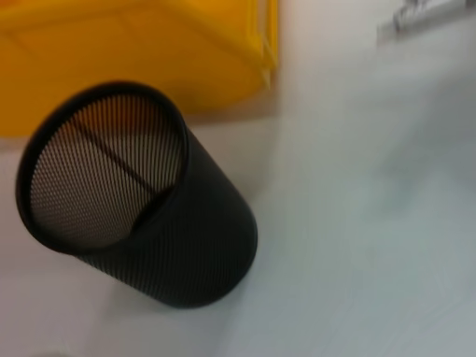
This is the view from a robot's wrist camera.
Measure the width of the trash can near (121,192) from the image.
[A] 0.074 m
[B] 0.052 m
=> A
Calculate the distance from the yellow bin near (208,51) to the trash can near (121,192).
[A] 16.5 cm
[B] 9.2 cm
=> B
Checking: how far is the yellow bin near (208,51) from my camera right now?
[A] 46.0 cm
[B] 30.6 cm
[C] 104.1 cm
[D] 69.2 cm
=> B
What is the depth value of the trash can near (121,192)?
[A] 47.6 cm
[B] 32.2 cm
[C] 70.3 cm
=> B
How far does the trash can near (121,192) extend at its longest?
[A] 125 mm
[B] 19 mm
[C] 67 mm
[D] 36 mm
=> A
